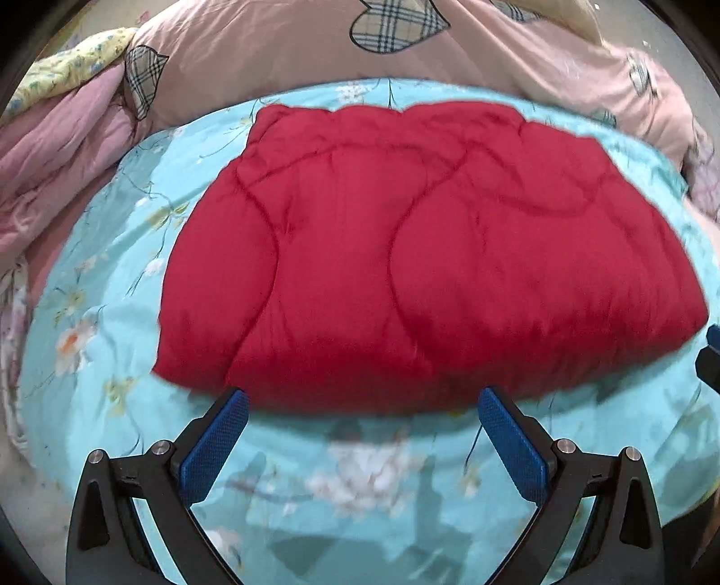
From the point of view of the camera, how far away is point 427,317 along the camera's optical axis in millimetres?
124

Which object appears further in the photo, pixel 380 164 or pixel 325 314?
pixel 380 164

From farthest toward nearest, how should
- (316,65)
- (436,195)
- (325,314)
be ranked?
1. (316,65)
2. (436,195)
3. (325,314)

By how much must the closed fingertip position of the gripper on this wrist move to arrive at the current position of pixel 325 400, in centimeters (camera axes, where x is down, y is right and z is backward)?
(1.9, -1.9, -1.1)

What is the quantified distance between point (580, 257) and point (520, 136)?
0.150m

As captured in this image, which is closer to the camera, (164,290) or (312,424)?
(164,290)

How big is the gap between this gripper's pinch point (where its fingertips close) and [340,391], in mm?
17

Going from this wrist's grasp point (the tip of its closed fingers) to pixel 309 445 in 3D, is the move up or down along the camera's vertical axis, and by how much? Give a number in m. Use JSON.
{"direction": "down", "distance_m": 0.064}

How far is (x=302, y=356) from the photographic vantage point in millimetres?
129

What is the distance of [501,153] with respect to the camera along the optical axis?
0.184 m

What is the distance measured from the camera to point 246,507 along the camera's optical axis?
0.462ft

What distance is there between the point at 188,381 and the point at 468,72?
674 millimetres

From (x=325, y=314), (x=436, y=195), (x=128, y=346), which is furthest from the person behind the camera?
(x=128, y=346)

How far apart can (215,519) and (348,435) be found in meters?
0.121

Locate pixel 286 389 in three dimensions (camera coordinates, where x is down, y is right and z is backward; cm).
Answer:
(4.6, -3.8, -13.6)

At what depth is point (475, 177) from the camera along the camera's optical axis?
0.560 ft

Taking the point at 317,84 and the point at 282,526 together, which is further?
the point at 317,84

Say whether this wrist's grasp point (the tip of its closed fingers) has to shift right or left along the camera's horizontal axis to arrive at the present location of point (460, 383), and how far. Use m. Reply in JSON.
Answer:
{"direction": "right", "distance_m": 0.051}

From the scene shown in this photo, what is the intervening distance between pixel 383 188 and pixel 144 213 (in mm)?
404

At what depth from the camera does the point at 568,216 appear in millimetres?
147

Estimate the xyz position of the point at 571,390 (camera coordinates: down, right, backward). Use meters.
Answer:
(0.070, 0.161, -0.165)

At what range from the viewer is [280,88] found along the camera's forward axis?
0.450 m

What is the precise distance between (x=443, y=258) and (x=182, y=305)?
0.465ft

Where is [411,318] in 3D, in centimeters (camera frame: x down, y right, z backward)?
(0.8, 2.2, -12.6)

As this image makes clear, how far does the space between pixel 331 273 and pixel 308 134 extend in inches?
5.84

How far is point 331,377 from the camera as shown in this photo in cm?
13.2

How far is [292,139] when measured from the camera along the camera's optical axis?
0.665 ft
